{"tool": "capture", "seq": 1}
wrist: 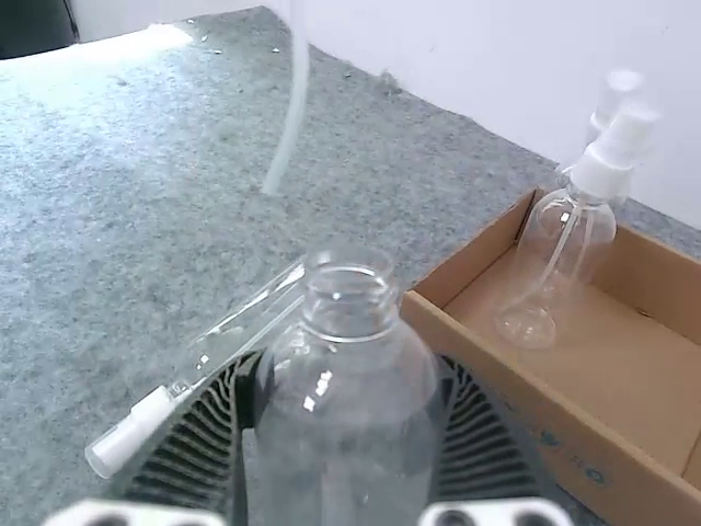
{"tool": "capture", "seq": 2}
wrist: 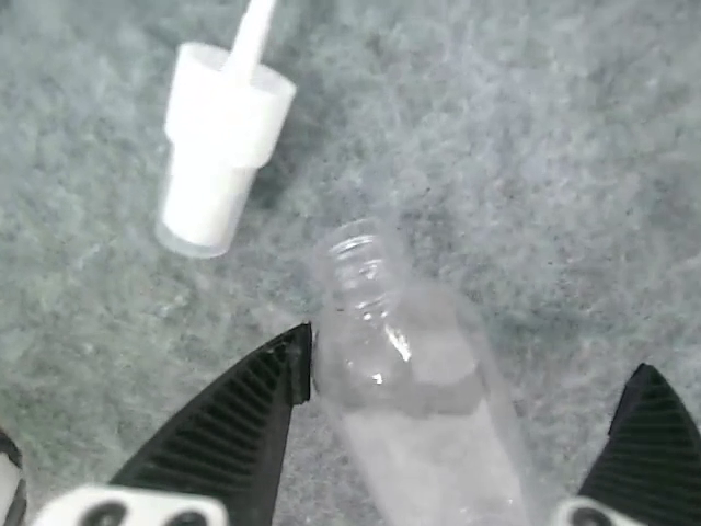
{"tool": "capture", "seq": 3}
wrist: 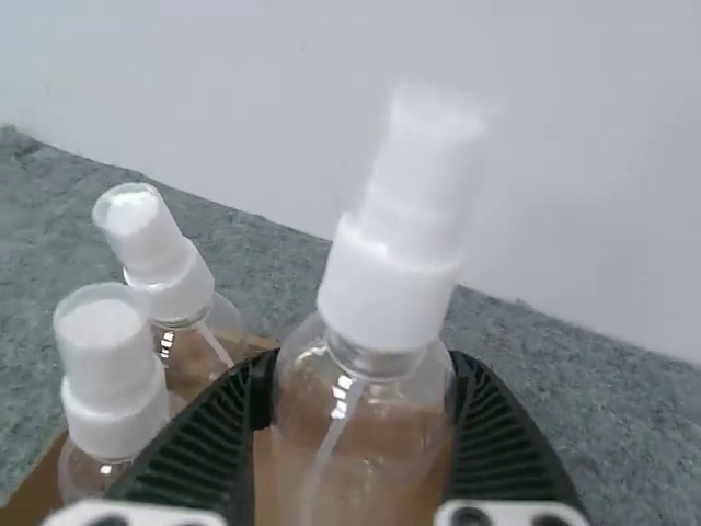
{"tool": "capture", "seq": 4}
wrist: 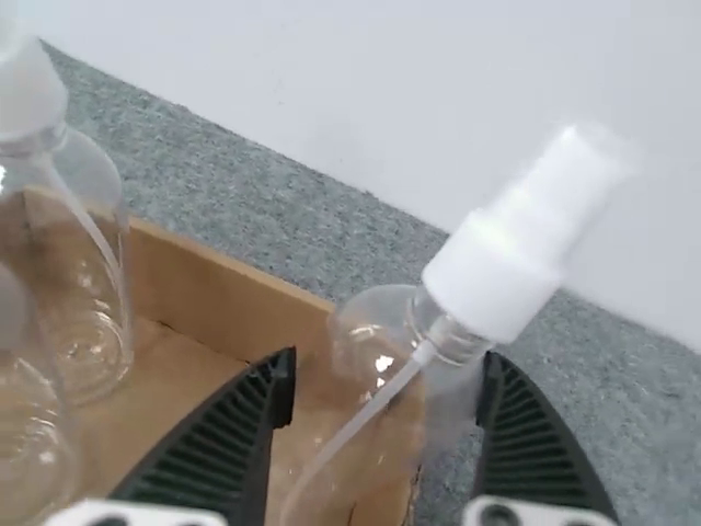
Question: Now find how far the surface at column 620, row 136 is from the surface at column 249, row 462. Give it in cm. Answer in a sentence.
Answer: Going straight from the surface at column 249, row 462 to the surface at column 620, row 136 covers 24.4 cm.

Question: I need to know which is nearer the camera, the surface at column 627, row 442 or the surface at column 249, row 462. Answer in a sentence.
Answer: Of the surface at column 627, row 442 and the surface at column 249, row 462, the camera is closer to the surface at column 249, row 462.

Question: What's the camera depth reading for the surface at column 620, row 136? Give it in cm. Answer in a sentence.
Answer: From the lens, the surface at column 620, row 136 is about 25.2 cm away.

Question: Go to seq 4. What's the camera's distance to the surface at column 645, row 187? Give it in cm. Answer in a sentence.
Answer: The camera sees the surface at column 645, row 187 at a depth of 26.6 cm.

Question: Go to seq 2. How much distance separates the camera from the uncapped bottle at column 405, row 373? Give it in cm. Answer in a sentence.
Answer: The depth of the uncapped bottle at column 405, row 373 is 13.1 cm.

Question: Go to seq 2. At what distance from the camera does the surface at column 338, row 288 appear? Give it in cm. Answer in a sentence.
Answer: The camera is separated from the surface at column 338, row 288 by 13.5 cm.

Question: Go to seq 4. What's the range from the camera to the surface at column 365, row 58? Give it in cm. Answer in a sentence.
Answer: The estimated depth of the surface at column 365, row 58 from the camera is 26.3 cm.

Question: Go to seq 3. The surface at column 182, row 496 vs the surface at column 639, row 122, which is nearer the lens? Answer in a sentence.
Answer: Between the surface at column 639, row 122 and the surface at column 182, row 496, the nearer to the camera turns out to be the surface at column 182, row 496.

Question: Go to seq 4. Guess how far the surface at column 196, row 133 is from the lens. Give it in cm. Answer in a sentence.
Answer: Relative to the camera, the surface at column 196, row 133 sits at a depth of 30.7 cm.

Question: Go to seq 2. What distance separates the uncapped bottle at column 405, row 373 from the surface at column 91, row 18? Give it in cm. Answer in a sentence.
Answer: Measured in 3D, the distance from the uncapped bottle at column 405, row 373 to the surface at column 91, row 18 is 11.2 cm.

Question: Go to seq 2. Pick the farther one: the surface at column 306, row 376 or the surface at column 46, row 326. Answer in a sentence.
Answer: For the surface at column 306, row 376 versus the surface at column 46, row 326, the deeper object is the surface at column 46, row 326.

